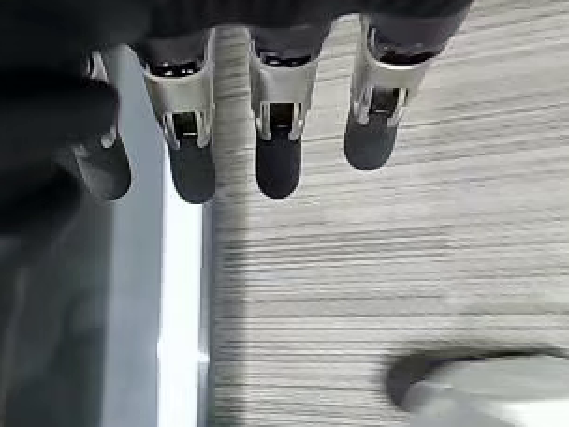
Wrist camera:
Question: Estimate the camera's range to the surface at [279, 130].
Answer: It's 185 mm away.

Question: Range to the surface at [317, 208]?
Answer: It's 627 mm away.

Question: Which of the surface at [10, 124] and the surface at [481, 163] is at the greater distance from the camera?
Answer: The surface at [481, 163].

